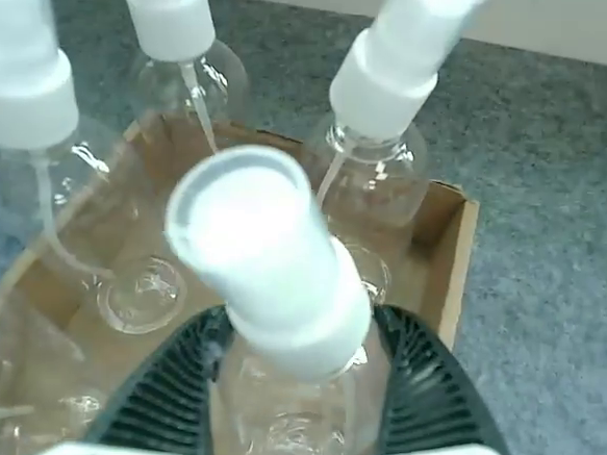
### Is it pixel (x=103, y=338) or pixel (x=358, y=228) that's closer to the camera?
pixel (x=358, y=228)

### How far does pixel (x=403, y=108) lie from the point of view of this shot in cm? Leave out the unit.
11.2

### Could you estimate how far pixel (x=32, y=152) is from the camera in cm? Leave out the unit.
11.8

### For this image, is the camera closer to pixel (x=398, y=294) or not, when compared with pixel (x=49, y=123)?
No

